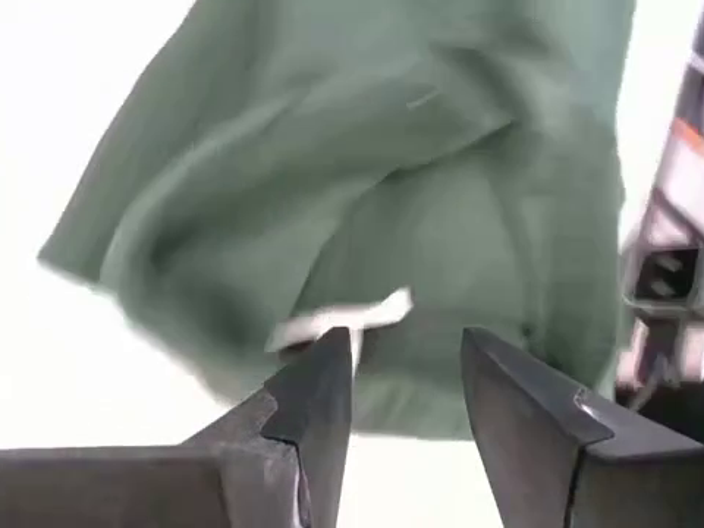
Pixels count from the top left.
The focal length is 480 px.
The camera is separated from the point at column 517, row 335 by 0.246 meters.
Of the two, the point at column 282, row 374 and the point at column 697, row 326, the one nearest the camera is the point at column 282, row 374.
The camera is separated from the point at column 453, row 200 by 0.239 meters.
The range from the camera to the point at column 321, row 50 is 0.222 meters.
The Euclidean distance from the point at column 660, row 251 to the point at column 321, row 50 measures 0.260 meters.
